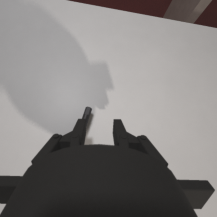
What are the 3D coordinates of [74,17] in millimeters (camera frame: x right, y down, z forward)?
(-60, -159, 214)

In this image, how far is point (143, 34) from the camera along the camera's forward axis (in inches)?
8.66

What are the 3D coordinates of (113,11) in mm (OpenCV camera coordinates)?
(8, -177, 230)

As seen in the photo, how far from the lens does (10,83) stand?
16.0 centimetres

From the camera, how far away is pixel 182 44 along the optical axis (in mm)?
222

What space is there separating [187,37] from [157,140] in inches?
7.46

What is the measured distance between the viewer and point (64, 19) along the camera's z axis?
0.210 meters

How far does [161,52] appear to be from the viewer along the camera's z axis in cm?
21.1

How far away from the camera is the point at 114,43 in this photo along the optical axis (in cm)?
20.6

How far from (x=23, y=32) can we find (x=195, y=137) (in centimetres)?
29.5

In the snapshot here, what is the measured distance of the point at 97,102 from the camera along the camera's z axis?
6.65 inches

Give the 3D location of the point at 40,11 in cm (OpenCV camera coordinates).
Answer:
(-12.0, -16.9, 20.9)

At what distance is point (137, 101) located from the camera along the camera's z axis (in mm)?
177

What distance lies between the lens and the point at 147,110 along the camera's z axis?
17.5cm
